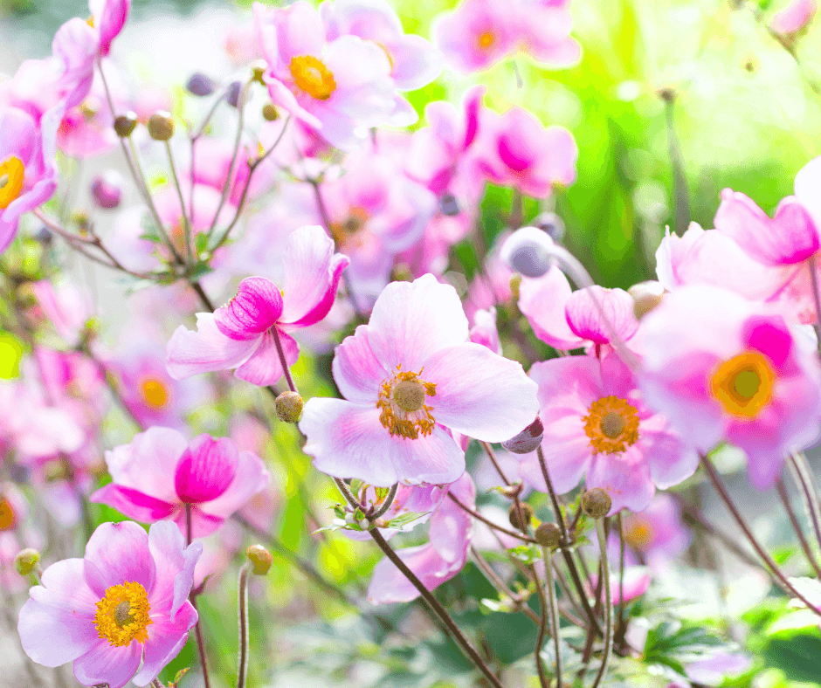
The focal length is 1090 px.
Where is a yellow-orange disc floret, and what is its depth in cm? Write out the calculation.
Location: (406, 405)
Edges: (399, 365), (412, 438)
Size in pixels = sqrt((412 - 399)^2 + (438 - 365)^2) = 74 px
Physical size ≈ 1.9 cm
Distance from the camera = focal length * physical size / size in pixels = 1090 * 1.9 / 74 = 28.0 cm
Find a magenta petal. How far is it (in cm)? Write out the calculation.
Location: (480, 393)
Edges: (424, 364), (532, 420)
Size in pixels = sqrt((532 - 424)^2 + (420 - 364)^2) = 122 px
Physical size ≈ 3.1 cm
Distance from the camera = focal length * physical size / size in pixels = 1090 * 3.1 / 122 = 27.7 cm
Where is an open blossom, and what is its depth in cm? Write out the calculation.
Location: (415, 392)
Edges: (313, 458), (485, 347)
Size in pixels = sqrt((485 - 313)^2 + (458 - 347)^2) = 205 px
Physical size ≈ 5.2 cm
Distance from the camera = focal length * physical size / size in pixels = 1090 * 5.2 / 205 = 27.6 cm
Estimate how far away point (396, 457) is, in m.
0.277
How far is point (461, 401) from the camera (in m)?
0.280
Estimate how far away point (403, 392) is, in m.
0.278
